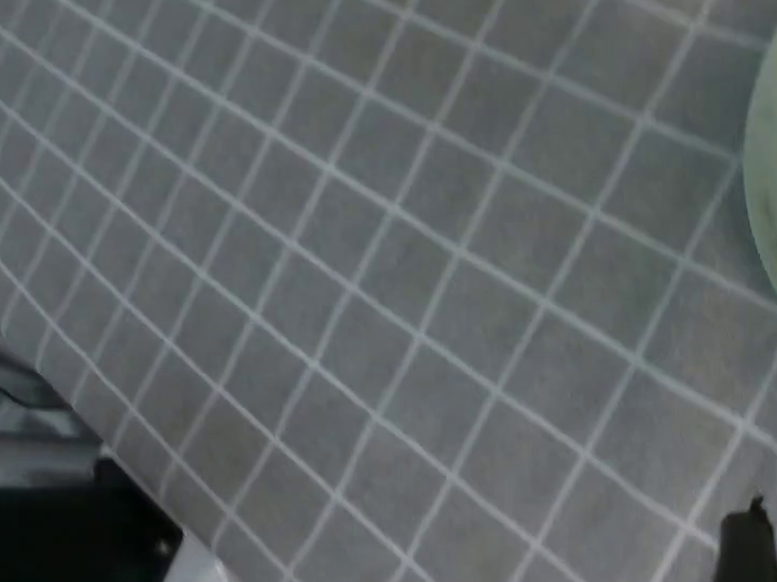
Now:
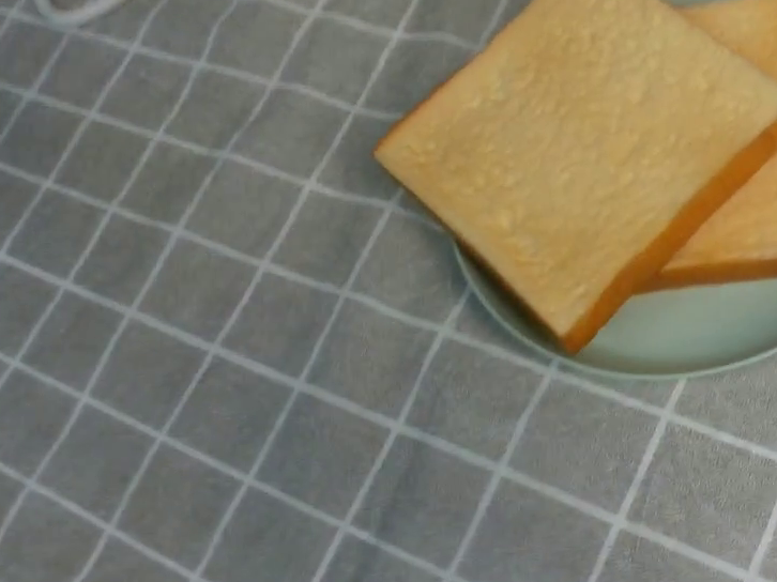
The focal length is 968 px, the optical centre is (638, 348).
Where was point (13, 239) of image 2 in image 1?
[340, 140]
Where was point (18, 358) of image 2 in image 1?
[357, 278]
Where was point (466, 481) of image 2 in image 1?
out of view
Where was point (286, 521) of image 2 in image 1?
[625, 511]
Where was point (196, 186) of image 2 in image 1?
[518, 99]
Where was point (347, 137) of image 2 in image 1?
[684, 47]
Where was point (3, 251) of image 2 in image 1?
[333, 154]
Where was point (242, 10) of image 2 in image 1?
out of view
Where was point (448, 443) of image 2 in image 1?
out of view
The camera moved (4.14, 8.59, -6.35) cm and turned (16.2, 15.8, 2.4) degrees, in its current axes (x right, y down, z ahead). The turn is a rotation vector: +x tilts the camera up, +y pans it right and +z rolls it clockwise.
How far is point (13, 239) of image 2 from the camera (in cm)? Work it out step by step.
Match in image 1: (340, 140)
Lens distortion: small
Corrected for the turn = (340, 140) rotated by (-16.2, -15.8, -2.4) degrees = (16, 430)
Parallax in y = 430 - 239 = 191 px
Pixels from centre = 430 - 348 = 82 px
Depth = (focal length · move down - pixels from centre · move ahead) / parallax = (968 · 8.59 - 82 · (-6.35)) / 191 = (8315.12 - (-520.7)) / 191 = 8835.82 / 191 = 46.3 cm
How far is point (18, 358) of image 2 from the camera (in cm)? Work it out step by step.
Match in image 1: (357, 278)
Lens distortion: small
Corrected for the turn = (357, 278) rotated by (-16.2, -15.8, -2.4) degrees = (24, 586)
Parallax in y = 586 - 358 = 228 px
Pixels from centre = 586 - 348 = 238 px
Depth = (focal length · move down - pixels from centre · move ahead) / parallax = (968 · 8.59 - 238 · (-6.35)) / 228 = (8315.12 - (-1511.3)) / 228 = 9826.42 / 228 = 43.1 cm
